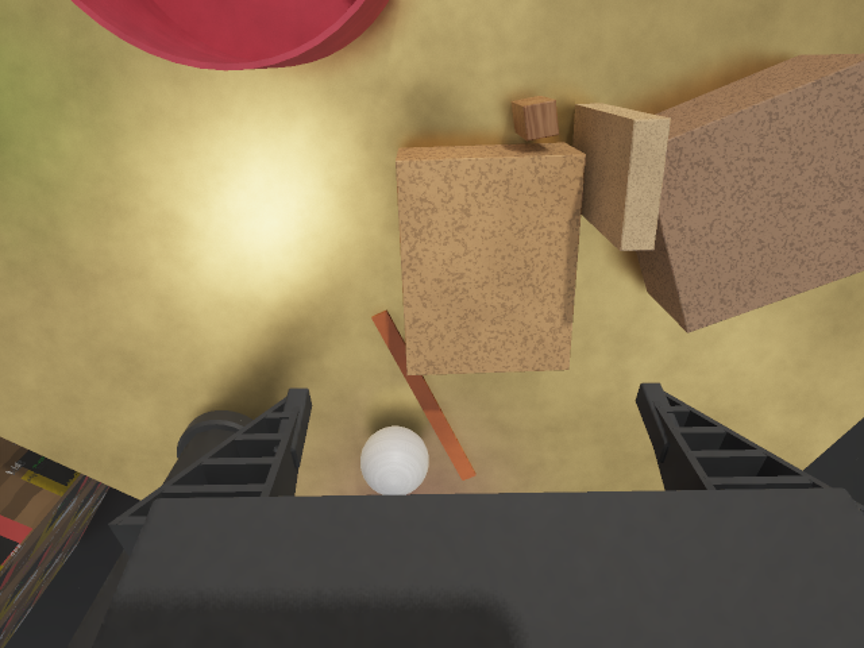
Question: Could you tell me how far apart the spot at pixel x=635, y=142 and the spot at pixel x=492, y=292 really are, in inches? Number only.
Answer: 6

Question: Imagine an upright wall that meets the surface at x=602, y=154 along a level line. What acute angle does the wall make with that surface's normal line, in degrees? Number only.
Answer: 90

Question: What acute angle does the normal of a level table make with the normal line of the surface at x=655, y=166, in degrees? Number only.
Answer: 0

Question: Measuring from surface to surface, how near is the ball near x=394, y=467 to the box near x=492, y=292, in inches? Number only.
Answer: 3

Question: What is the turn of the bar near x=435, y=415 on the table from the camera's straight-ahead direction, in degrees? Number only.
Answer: 23

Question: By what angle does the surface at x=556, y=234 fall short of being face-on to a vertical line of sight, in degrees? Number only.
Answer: 0

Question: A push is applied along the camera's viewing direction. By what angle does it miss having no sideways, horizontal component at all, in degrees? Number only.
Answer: 24

